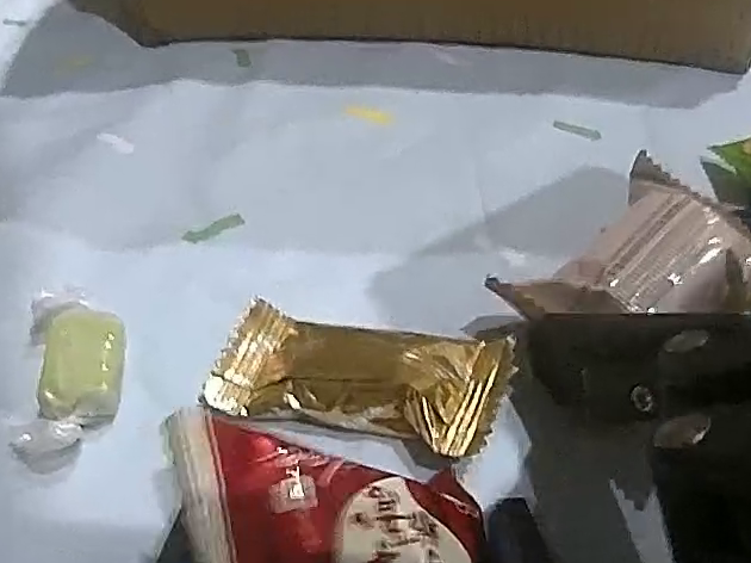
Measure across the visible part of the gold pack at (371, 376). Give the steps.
Actual span ≈ 5.7 cm
Edge pixels: (224, 347), (500, 403)
Span in pixels = √((500 − 224)² + (403 − 347)²) = 282 px
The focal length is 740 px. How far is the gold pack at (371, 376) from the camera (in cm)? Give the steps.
Distance from the camera = focal length × actual span / span in pixels = 740 × 5.7 / 282 = 15.0 cm
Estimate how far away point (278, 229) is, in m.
0.181
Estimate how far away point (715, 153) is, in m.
0.199
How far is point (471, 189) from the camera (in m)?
0.193
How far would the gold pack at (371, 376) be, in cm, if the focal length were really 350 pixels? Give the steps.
Distance from the camera = focal length × actual span / span in pixels = 350 × 5.7 / 282 = 7.1 cm
